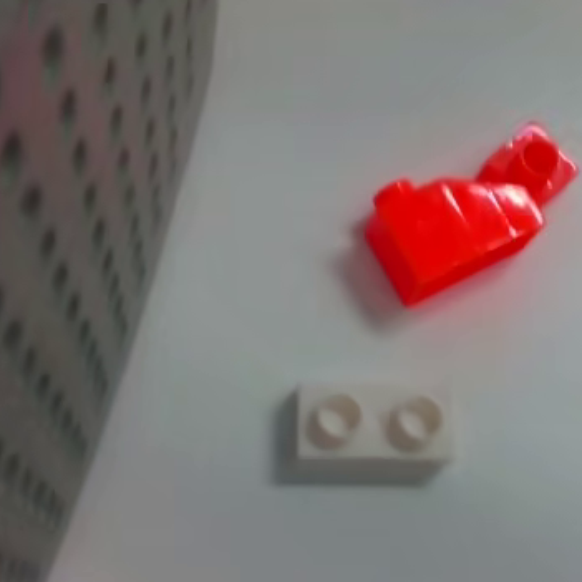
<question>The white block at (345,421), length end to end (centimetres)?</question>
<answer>3.1 cm</answer>
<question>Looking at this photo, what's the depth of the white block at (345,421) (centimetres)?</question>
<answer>19.5 cm</answer>
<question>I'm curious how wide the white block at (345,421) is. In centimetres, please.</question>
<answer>1.5 cm</answer>
